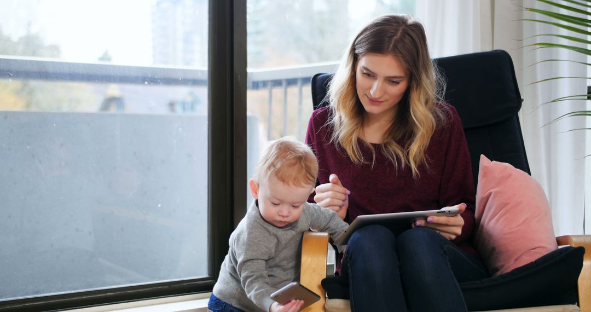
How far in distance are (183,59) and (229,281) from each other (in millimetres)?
1040

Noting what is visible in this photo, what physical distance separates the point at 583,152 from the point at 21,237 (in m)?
2.16

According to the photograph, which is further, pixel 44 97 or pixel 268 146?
pixel 44 97

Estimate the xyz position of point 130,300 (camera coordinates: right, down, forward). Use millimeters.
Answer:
(-590, 516, 2037)

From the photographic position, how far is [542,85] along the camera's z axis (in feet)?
7.97

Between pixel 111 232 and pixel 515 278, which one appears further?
pixel 111 232

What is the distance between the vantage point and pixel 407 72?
5.40ft

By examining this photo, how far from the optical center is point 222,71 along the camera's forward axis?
2186 millimetres

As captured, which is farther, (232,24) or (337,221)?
(232,24)

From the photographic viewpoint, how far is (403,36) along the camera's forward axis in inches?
64.1

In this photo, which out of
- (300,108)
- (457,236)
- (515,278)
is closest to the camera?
(515,278)

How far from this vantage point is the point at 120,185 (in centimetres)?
205

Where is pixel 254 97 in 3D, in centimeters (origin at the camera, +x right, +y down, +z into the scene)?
(-17, -24, 236)

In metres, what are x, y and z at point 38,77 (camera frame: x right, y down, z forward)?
(-0.84, -0.26, 1.86)

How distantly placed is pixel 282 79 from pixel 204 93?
40 centimetres

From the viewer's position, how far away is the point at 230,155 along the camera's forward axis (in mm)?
2205

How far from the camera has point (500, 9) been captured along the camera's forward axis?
2457 millimetres

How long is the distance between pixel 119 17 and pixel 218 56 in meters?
0.38

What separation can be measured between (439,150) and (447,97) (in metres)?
0.32

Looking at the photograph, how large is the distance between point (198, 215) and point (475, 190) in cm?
105

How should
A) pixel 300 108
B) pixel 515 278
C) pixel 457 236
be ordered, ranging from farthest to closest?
pixel 300 108 > pixel 457 236 > pixel 515 278

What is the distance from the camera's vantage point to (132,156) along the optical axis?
2070 millimetres

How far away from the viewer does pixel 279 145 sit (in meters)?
1.36
